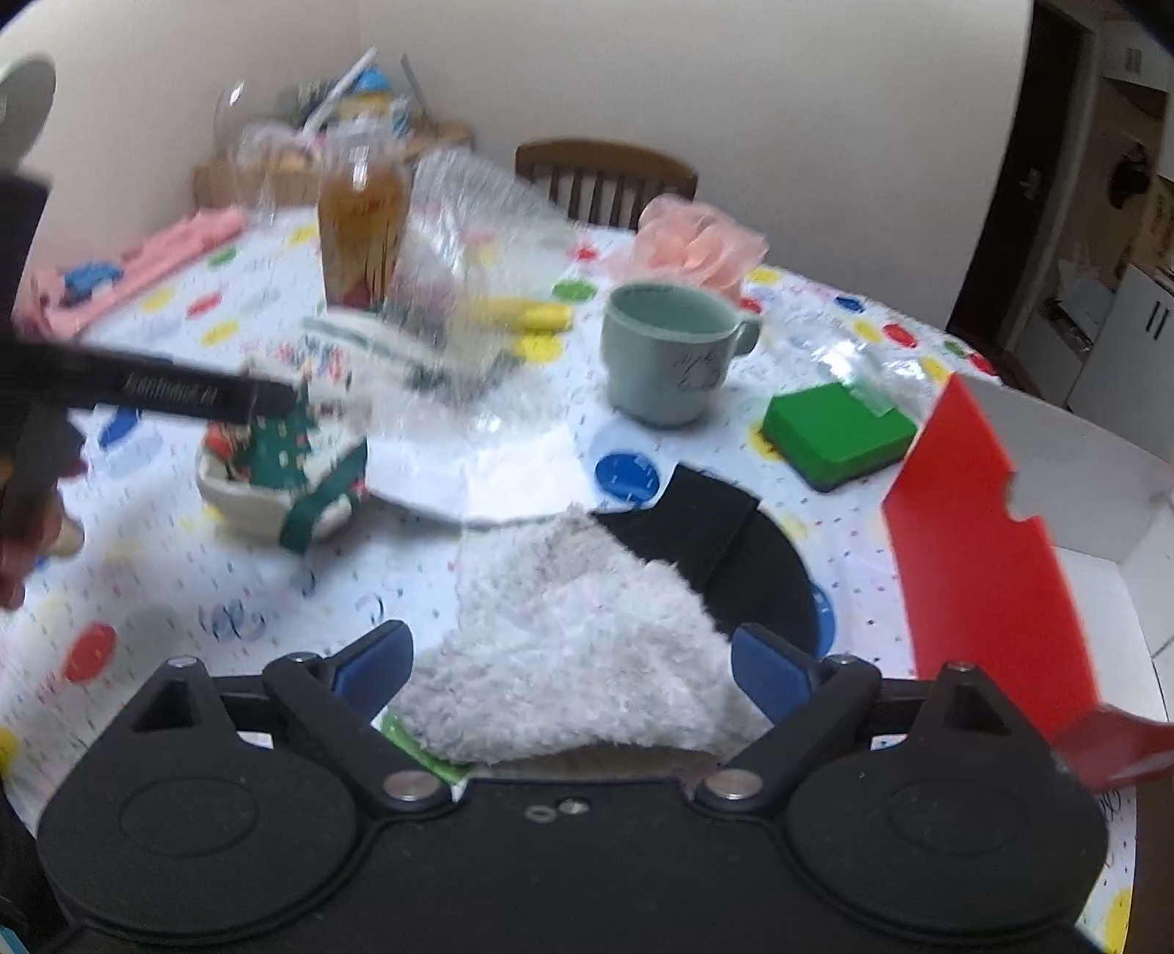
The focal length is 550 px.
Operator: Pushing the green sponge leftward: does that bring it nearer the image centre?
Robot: yes
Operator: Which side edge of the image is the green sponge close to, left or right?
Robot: right
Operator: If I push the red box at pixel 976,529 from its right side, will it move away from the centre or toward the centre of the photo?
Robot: toward the centre
